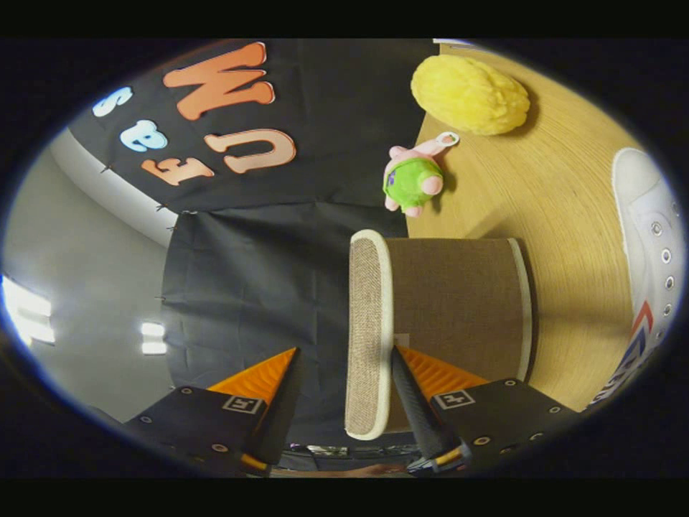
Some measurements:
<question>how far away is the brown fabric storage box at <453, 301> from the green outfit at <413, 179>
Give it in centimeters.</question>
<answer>28</answer>
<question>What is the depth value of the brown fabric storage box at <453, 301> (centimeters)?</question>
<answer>17</answer>
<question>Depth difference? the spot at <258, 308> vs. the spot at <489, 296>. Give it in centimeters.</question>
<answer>67</answer>
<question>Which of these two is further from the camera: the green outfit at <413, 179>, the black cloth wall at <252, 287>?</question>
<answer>black cloth wall</answer>
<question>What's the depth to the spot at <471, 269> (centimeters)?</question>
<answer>18</answer>
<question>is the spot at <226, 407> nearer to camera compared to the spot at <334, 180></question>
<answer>Yes</answer>
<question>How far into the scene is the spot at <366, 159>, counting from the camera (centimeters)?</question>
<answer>69</answer>
